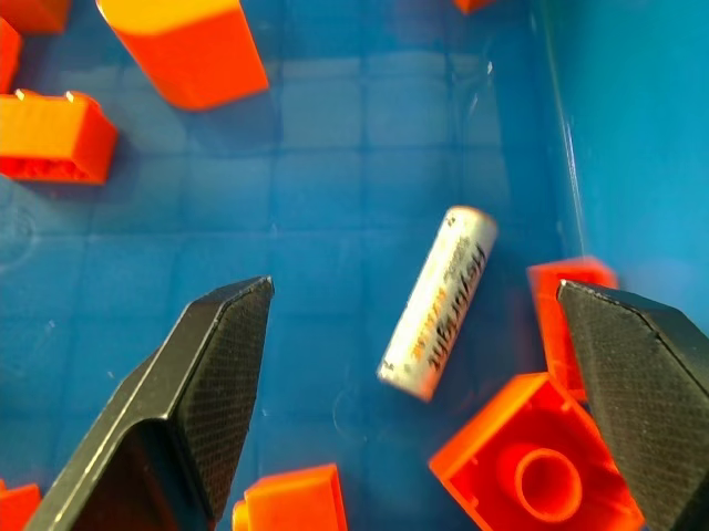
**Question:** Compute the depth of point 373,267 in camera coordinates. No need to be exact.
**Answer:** Approximately 16 centimetres.

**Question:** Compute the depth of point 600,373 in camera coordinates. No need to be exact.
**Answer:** Approximately 9 centimetres.

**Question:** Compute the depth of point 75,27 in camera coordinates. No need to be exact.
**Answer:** Approximately 19 centimetres.

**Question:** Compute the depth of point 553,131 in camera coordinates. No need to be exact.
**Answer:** Approximately 16 centimetres.

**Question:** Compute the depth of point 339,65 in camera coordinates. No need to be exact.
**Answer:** Approximately 18 centimetres.

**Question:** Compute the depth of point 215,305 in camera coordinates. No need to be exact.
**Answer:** Approximately 8 centimetres.

